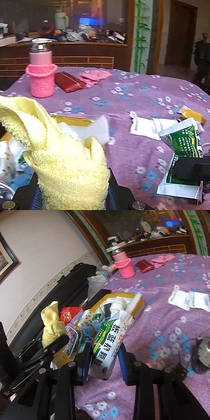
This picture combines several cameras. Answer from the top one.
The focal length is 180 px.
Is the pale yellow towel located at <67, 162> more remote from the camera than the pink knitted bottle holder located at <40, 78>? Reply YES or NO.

NO.

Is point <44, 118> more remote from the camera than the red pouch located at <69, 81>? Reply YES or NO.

NO.

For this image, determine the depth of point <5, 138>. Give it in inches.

About 11.6 in.

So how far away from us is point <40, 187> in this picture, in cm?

I'd estimate 8.2 cm.

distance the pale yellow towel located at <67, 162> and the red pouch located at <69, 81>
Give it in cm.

The distance is about 56.3 cm.

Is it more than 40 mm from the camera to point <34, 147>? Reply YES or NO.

YES.

